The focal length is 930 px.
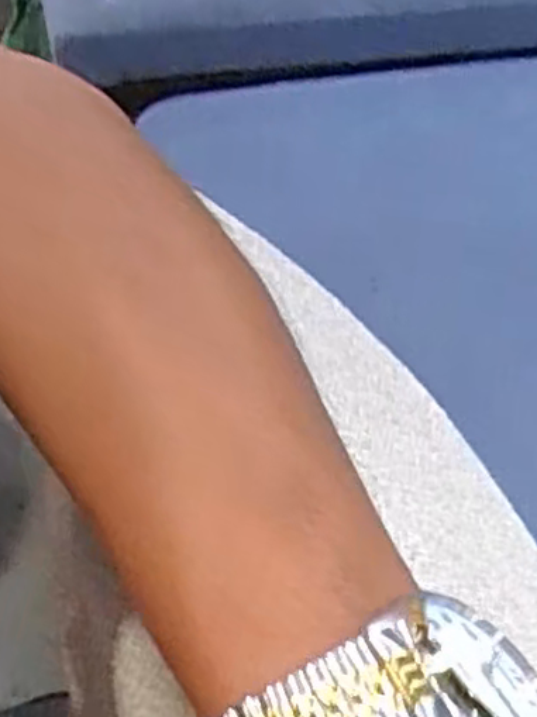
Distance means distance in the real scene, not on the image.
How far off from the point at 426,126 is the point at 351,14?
88mm

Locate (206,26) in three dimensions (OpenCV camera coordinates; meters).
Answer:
(-0.042, -0.224, 0.671)

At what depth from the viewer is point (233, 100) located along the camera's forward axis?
0.68 meters

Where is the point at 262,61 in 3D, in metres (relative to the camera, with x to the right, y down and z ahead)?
(-0.004, -0.205, 0.682)

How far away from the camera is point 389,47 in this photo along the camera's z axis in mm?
672

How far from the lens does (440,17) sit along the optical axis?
0.66 m

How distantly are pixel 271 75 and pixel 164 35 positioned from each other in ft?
0.27

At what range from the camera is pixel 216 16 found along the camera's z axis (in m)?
0.67

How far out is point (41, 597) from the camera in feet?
3.85

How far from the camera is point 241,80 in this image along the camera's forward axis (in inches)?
26.36

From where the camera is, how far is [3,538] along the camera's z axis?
4.025 feet

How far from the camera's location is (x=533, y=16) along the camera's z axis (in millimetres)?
677

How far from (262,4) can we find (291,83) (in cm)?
5.3

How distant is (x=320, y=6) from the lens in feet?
2.14

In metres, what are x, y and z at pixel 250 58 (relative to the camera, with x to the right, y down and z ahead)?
(-0.013, -0.206, 0.679)
